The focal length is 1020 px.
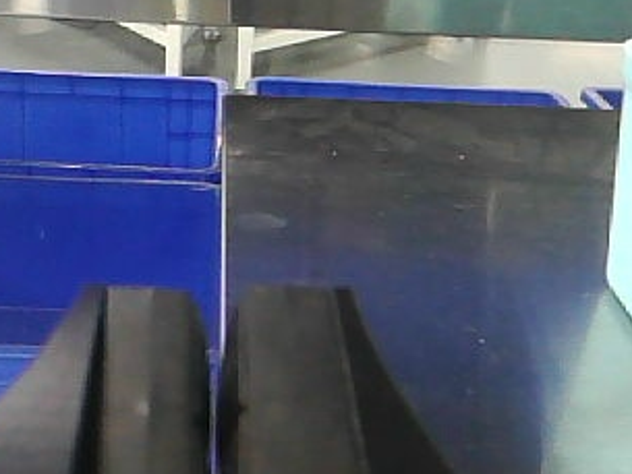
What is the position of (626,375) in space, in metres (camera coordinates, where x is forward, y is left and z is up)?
(0.394, -0.110, -0.048)

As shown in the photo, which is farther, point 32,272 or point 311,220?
point 32,272

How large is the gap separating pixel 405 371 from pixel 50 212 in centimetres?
67.0

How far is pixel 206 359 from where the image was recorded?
11.1cm

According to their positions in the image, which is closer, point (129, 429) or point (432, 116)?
point (129, 429)

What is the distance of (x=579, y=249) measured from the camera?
18.92 inches

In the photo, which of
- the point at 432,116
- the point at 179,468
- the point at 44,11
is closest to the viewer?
the point at 179,468

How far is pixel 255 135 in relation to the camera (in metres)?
0.580

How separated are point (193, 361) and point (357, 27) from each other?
0.498 m

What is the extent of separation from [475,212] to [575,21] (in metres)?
0.172

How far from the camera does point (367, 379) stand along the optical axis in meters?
0.103

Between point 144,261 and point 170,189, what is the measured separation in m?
0.091

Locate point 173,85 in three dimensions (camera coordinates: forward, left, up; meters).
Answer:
(1.176, 0.166, 0.176)

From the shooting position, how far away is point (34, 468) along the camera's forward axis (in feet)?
0.269

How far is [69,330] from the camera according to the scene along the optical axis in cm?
10.8

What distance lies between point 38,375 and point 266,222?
0.383 m

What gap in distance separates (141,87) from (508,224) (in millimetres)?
739

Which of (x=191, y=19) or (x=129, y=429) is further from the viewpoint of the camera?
(x=191, y=19)

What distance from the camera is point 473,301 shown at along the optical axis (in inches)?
16.99

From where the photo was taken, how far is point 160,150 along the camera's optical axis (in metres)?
1.224

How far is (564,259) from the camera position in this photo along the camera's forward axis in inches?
18.55

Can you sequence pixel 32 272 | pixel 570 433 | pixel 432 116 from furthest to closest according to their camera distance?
pixel 32 272
pixel 432 116
pixel 570 433

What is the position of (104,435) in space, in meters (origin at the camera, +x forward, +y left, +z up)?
(0.095, 0.020, -0.018)
